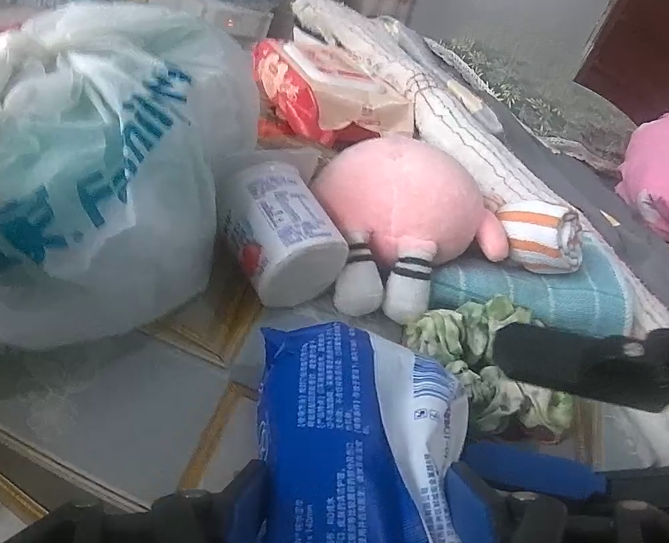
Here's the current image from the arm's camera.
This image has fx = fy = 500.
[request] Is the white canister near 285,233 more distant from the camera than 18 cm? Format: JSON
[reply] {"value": true}
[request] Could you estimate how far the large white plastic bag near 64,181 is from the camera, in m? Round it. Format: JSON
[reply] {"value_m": 0.16}
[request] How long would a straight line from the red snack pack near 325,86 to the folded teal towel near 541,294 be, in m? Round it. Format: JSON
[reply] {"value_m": 0.26}
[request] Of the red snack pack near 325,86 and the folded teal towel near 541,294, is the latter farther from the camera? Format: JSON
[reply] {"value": false}
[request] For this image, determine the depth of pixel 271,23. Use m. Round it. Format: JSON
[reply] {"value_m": 1.61}
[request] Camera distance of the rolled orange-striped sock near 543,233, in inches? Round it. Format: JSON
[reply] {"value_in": 10}
